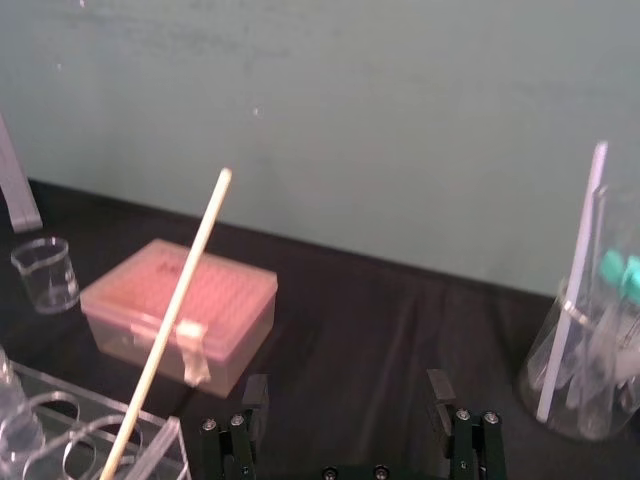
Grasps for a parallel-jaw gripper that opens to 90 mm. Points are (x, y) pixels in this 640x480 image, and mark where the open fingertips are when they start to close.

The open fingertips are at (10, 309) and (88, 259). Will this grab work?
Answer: Yes

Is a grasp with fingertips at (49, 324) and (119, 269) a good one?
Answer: No

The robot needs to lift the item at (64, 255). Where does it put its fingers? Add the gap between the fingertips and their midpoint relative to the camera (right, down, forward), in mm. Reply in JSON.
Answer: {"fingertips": [[7, 293], [90, 269]], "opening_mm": 60, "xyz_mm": [-231, 29, 330]}

